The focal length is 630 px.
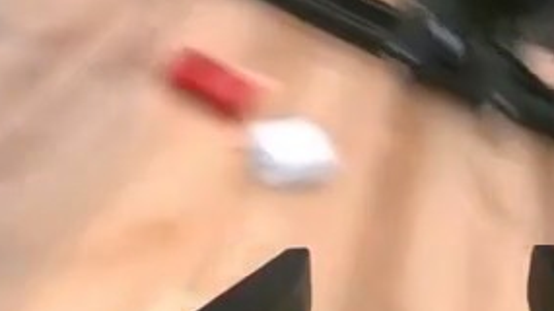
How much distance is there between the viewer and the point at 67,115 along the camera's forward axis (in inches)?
16.64

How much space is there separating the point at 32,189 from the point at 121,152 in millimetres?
60

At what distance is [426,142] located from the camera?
52.7 centimetres

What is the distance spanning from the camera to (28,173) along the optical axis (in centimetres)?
38.2

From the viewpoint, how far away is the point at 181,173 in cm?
41.8

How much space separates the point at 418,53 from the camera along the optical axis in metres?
0.585

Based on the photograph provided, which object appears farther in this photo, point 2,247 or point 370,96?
point 370,96

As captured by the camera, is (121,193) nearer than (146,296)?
No

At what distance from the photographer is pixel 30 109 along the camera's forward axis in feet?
1.365

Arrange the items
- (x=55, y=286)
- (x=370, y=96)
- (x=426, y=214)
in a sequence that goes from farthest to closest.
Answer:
(x=370, y=96) > (x=426, y=214) > (x=55, y=286)

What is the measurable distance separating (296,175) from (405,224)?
0.086 metres

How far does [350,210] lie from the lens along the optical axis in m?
0.438

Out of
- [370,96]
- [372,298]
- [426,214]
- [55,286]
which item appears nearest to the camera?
[55,286]

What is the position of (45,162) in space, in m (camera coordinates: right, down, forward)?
(-0.133, 0.004, 0.391)

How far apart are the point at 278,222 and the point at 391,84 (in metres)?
0.219

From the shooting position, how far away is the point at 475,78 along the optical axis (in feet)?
1.886

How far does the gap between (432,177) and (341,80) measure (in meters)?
0.121

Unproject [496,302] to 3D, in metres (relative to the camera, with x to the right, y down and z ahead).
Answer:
(0.152, 0.102, 0.418)

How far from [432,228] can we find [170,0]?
0.291 meters

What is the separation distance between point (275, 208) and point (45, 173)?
0.451 feet

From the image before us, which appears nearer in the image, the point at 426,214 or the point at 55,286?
the point at 55,286

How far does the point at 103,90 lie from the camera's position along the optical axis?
450mm

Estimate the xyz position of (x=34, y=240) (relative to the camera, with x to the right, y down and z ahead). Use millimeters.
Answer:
(-126, 45, 351)
